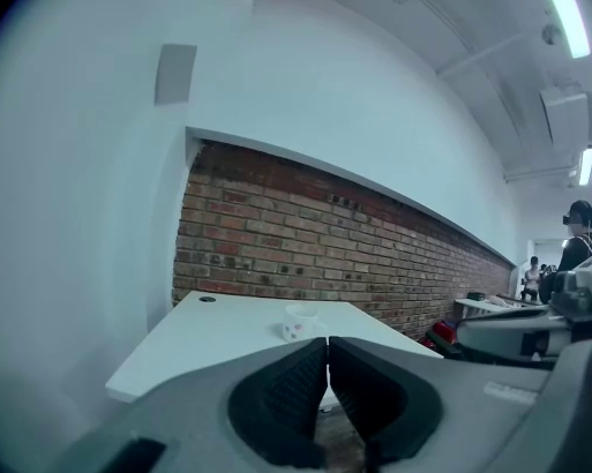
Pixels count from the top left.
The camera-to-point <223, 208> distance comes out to 779 mm.
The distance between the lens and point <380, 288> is 983 mm.
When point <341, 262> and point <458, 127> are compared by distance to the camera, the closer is point <341, 262>.
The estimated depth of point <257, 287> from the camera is 798 mm.
